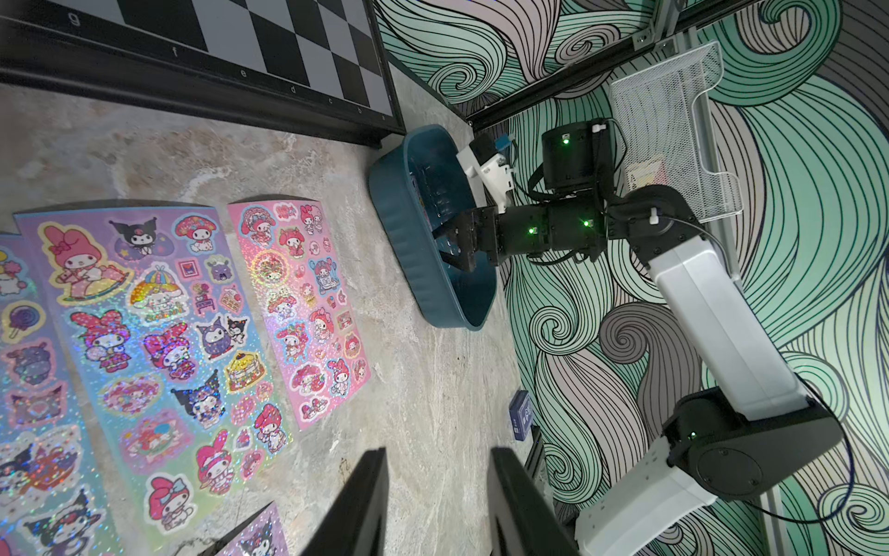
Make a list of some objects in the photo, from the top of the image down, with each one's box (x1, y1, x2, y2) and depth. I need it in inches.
1. black and white checkerboard: [51, 0, 393, 116], 11.2 in
2. white wire mesh basket: [611, 41, 743, 222], 22.4 in
3. blue plastic bin: [369, 125, 496, 331], 18.2 in
4. holographic sticker sheet: [229, 200, 370, 430], 10.4 in
5. holographic sticker sheet: [17, 207, 290, 548], 7.1 in
6. small dark blue box: [509, 390, 533, 441], 25.6 in

